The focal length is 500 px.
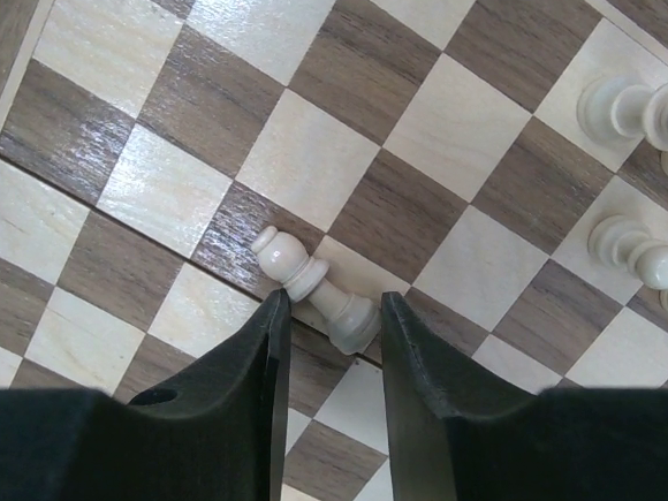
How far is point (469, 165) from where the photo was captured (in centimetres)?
14.1

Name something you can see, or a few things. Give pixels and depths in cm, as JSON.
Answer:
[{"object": "pale pawn", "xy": [311, 285], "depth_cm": 14.3}]

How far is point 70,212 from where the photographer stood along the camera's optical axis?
0.146 m

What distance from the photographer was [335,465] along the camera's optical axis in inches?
6.92

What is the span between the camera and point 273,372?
8.9cm

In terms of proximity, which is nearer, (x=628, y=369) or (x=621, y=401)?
(x=621, y=401)

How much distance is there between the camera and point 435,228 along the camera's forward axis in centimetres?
14.7

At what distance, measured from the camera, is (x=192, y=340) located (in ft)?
0.523

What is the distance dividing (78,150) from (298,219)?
6.4 cm

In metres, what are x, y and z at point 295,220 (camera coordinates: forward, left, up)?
(0.146, 0.011, 0.009)

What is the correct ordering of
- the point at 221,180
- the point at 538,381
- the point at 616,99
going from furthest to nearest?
1. the point at 538,381
2. the point at 221,180
3. the point at 616,99

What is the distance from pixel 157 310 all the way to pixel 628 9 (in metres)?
0.157

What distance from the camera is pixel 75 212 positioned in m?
0.146

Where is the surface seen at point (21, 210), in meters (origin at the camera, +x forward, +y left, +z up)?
(0.146, 0.091, 0.012)

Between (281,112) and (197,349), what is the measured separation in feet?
0.259

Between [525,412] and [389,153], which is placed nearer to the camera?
[525,412]

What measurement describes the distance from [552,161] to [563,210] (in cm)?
1.5

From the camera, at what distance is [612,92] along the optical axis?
4.90 inches
